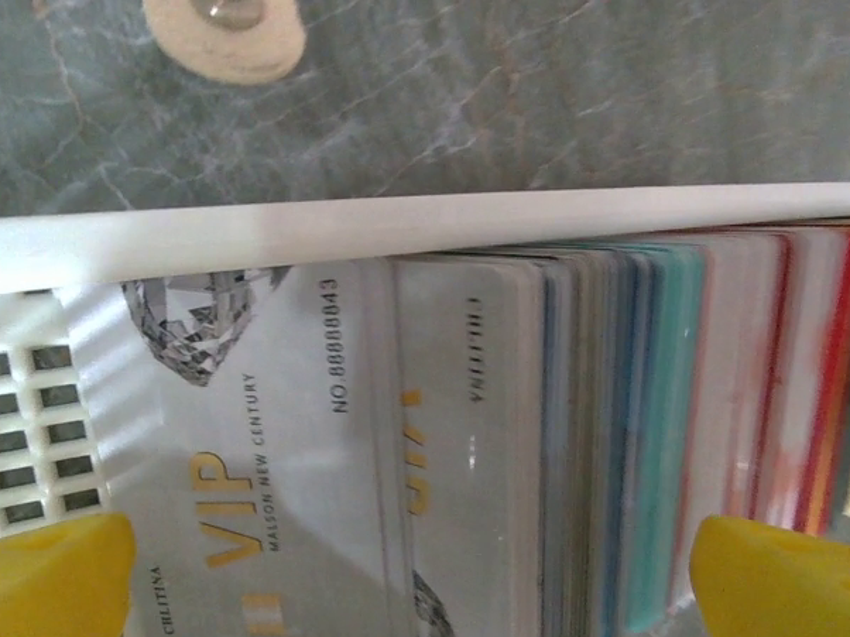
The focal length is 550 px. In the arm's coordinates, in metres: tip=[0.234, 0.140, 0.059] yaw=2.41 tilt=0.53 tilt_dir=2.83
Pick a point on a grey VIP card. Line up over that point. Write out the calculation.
Grey VIP card: at (267, 466)
Spot straight below the gripper: (389, 511)
Offset right in the picture ≈ -0.018 m
Offset up in the picture ≈ 0.007 m
Picture right, in the arm's axes = (cos(yaw), sin(yaw)) = (cos(2.41), sin(2.41)) = (-0.744, 0.668)
Picture up, in the arm's axes = (-sin(yaw), cos(yaw)) = (-0.668, -0.744)
Move = offset right × picture right + offset up × picture up = -0.018 × (-0.744, 0.668) + 0.007 × (-0.668, -0.744) = (0.009, -0.017) m
Target = tip + move = (0.234, 0.140) + (0.009, -0.017) = (0.243, 0.123) m
Length of the move = √(0.009² + (-0.017)²) = 0.019 m
Lined up before the move (within 0.02 m)? 0.019 < 0.02, so yes
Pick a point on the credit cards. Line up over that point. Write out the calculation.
Credit cards: at (592, 452)
Spot straight below the gripper: (389, 511)
Offset right in the picture ≈ 0.032 m
Offset up in the picture ≈ 0.012 m
Picture right, in the arm's axes = (cos(yaw), sin(yaw)) = (cos(2.41), sin(2.41)) = (-0.744, 0.668)
Picture up, in the arm's axes = (-sin(yaw), cos(yaw)) = (-0.668, -0.744)
Move = offset right × picture right + offset up × picture up = 0.032 × (-0.744, 0.668) + 0.012 × (-0.668, -0.744) = (-0.032, 0.012) m
Target = tip + move = (0.234, 0.140) + (-0.032, 0.012) = (0.202, 0.152) m
Length of the move = √((-0.032)² + 0.012²) = 0.034 m
Lined up before the move (within 0.02 m)? 0.034 ≥ 0.02, so no
